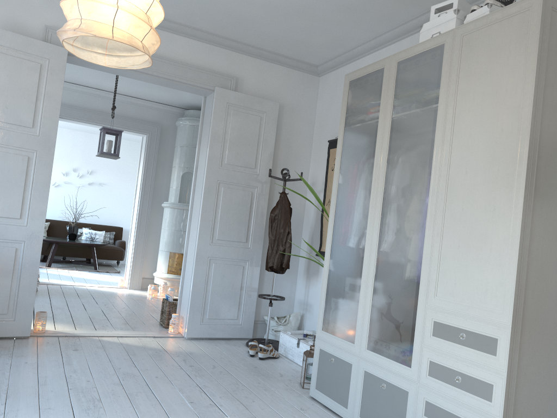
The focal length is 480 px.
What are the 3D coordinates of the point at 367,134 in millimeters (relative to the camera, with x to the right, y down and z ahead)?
(1091, -1013, 5880)

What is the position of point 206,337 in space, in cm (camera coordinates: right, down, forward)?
(-67, 111, 448)

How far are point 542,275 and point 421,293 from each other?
0.56m

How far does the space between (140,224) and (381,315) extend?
3923 mm

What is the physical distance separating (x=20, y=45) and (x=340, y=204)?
370 cm

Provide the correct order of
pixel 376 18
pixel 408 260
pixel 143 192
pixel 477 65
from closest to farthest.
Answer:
pixel 477 65
pixel 376 18
pixel 408 260
pixel 143 192

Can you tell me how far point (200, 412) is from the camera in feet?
8.92

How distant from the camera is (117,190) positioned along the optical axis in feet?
35.8

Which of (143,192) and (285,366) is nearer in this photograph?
(285,366)

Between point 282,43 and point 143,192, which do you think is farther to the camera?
point 143,192

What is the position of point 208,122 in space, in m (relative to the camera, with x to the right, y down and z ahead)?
(-0.67, -0.91, 4.59)

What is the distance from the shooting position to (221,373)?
138 inches

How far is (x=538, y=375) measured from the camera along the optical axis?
204 centimetres

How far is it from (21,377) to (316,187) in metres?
3.03

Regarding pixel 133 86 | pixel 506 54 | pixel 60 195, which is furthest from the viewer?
pixel 60 195

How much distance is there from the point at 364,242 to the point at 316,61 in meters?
2.04

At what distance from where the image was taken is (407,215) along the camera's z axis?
4.78 m

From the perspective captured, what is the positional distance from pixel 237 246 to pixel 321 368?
1.77 m

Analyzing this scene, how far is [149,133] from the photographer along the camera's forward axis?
23.7 feet

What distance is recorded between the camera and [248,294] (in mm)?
4666

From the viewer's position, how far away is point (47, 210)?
1026cm

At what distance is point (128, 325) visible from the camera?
473cm

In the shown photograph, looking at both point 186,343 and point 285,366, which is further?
point 186,343
